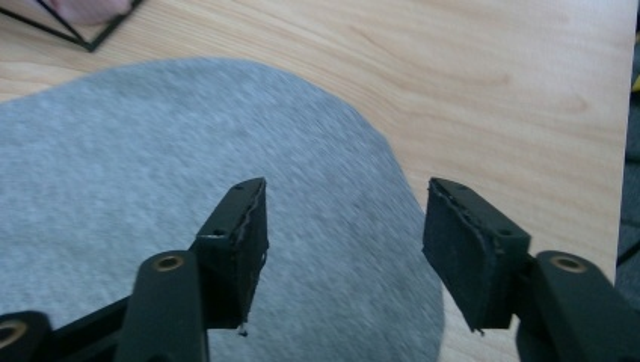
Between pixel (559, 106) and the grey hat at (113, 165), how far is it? 9.3 inches
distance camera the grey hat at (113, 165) 6.4 inches
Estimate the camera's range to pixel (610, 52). 7.6 inches
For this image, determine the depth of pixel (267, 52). 7.8 inches
